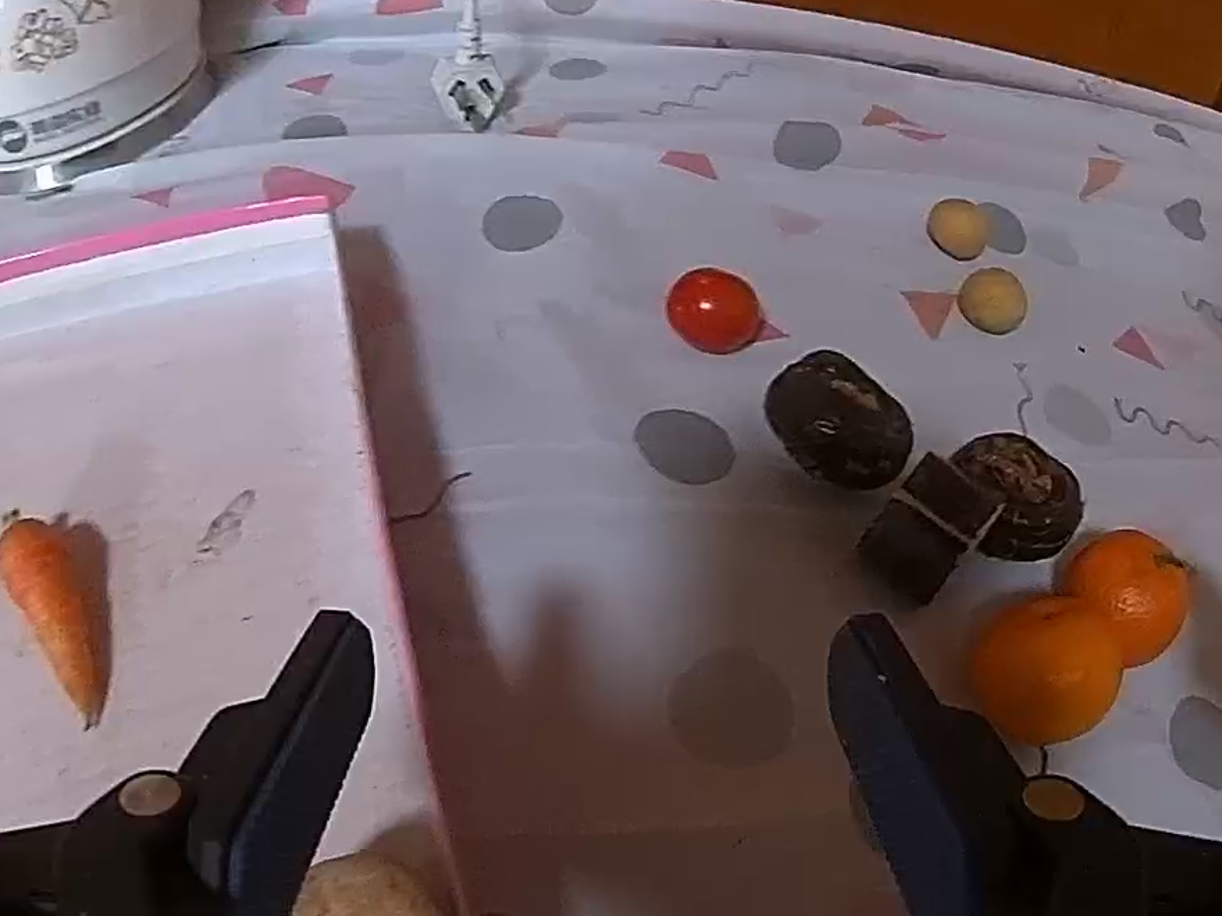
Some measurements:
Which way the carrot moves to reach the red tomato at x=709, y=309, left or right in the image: right.
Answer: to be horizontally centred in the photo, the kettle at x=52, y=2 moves right.
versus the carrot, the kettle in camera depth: farther
